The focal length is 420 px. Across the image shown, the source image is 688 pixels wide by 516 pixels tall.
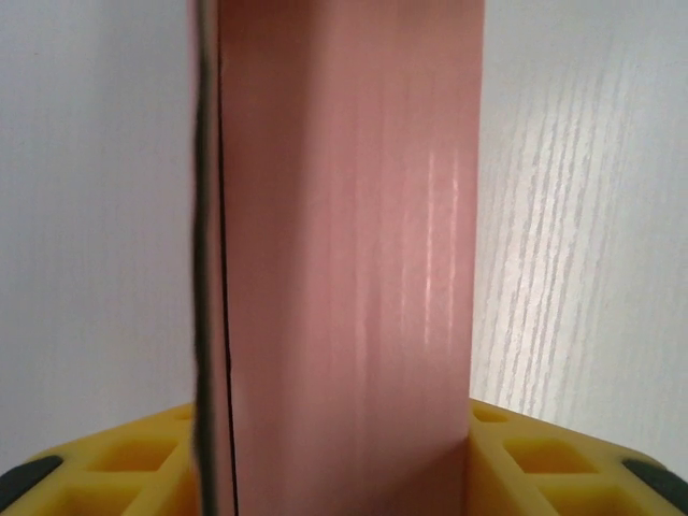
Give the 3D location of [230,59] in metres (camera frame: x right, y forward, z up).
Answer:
(-0.017, 0.063, 0.030)

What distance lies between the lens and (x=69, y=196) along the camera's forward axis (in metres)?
0.163

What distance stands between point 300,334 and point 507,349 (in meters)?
0.123

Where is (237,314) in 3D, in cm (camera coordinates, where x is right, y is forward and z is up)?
(-1.6, 6.7, -0.9)

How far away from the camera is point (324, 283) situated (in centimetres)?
6.7

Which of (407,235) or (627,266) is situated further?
(627,266)

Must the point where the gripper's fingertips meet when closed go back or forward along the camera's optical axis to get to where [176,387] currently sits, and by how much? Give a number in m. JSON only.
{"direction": "forward", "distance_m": 0.076}

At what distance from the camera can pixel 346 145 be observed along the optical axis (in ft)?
0.213

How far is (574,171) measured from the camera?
0.154 m

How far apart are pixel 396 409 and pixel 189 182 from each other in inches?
4.99

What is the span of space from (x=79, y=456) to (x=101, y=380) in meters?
0.121

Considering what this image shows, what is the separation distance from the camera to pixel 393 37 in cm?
6.4

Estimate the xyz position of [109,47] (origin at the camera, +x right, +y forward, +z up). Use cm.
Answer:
(-8.8, 15.9, 8.0)

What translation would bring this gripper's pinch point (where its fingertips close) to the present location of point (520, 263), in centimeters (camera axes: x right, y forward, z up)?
(6.7, 6.8, 3.2)

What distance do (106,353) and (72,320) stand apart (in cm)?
1.9

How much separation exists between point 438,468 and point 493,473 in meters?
0.012

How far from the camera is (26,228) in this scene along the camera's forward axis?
0.540 feet

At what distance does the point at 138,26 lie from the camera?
0.158 metres

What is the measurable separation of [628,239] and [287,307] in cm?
14.9

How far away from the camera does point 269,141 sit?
2.53 inches

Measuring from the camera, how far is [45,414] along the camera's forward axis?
0.171m

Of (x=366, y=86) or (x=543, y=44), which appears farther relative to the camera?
(x=543, y=44)

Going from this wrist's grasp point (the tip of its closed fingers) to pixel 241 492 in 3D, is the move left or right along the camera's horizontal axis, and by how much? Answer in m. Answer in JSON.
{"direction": "left", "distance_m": 0.018}

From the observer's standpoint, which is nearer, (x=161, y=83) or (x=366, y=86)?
(x=366, y=86)

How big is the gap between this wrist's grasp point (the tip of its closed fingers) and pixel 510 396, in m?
0.101
